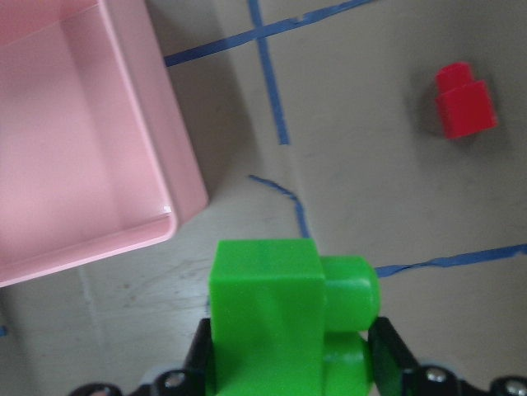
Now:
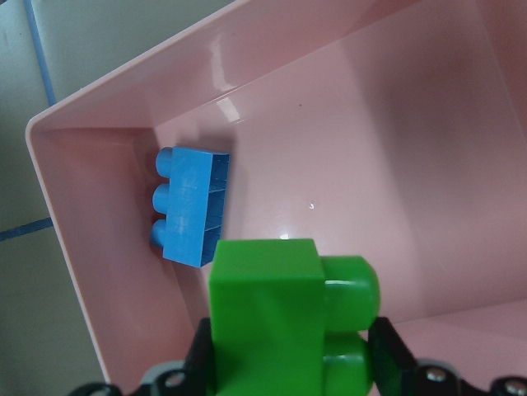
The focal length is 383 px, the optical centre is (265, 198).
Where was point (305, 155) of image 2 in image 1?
[39, 108]
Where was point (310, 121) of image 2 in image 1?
[41, 82]
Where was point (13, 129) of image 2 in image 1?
out of view
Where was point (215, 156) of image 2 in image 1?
out of view
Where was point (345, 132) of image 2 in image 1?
[65, 92]
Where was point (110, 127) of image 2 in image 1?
out of view
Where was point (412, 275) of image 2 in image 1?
[112, 200]
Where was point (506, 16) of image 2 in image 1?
[141, 13]
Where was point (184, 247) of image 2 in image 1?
out of view
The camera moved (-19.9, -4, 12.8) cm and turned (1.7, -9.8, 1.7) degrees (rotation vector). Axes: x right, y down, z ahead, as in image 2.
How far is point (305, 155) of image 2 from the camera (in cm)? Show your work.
In image 1: (39, 108)
Lens distortion: small
Corrected for the turn = (39, 108) rotated by (-1.7, 9.8, -1.7) degrees = (119, 132)
Parallax in x = 119 − 305 = -186 px
Pixels from centre = 119 − 265 = -146 px
Depth = (focal length × move right − pixels from centre × move ahead) ÷ parallax = (383 × (-19.9) − (-146) × 12.8) ÷ (-186) = (-7621.7 − (-1868.8)) ÷ (-186) = -5752.9 ÷ (-186) = 30.9 cm
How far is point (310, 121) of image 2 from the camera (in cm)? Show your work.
In image 1: (41, 82)
Lens distortion: small
Corrected for the turn = (41, 82) rotated by (-1.7, 9.8, -1.7) degrees = (120, 108)
Parallax in x = 120 − 310 = -190 px
Pixels from centre = 120 − 265 = -145 px
Depth = (focal length × move right − pixels from centre × move ahead) ÷ parallax = (383 × (-19.9) − (-145) × 12.8) ÷ (-190) = (-7621.7 − (-1856)) ÷ (-190) = -5765.7 ÷ (-190) = 30.3 cm
